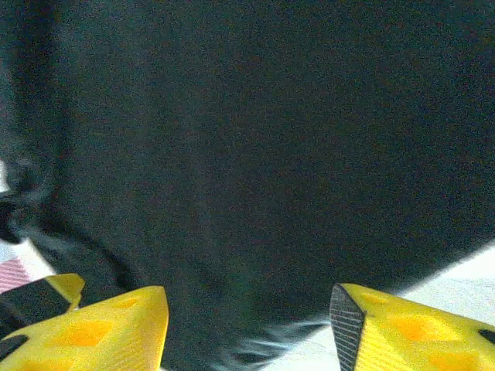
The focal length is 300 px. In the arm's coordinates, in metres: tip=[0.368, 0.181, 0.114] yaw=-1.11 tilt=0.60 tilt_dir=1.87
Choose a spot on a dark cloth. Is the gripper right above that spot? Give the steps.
Dark cloth: pixel (244, 156)
Going straight down, the gripper lands at: (345, 197)
Gap right in the image ≈ -0.064 m
Gap up in the image ≈ 0.014 m
Image right, in the arm's axes = (cos(yaw), sin(yaw)) = (cos(-1.11), sin(-1.11)) = (0.445, -0.896)
Image up, in the arm's axes = (-sin(yaw), cos(yaw)) = (0.896, 0.445)
Move = gap right × image right + gap up × image up = -0.064 × (0.445, -0.896) + 0.014 × (0.896, 0.445) = (-0.016, 0.064) m
Goal = tip + move = (0.368, 0.181) + (-0.016, 0.064) = (0.352, 0.245) m
Length of the move = √((-0.016)² + 0.064²) = 0.066 m
Lined up (within 0.02 m)? 0.066 ≥ 0.02, so no
